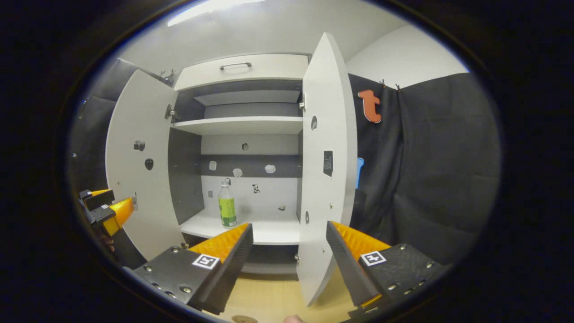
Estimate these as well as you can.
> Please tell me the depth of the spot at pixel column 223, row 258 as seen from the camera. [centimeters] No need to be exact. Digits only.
7
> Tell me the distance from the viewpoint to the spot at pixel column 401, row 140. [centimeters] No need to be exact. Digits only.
82
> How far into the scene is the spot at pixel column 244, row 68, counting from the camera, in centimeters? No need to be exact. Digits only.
37
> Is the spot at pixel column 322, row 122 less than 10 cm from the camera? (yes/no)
no
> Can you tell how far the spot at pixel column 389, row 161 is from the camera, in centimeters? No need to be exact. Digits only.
80
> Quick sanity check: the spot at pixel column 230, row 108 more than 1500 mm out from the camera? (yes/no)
no
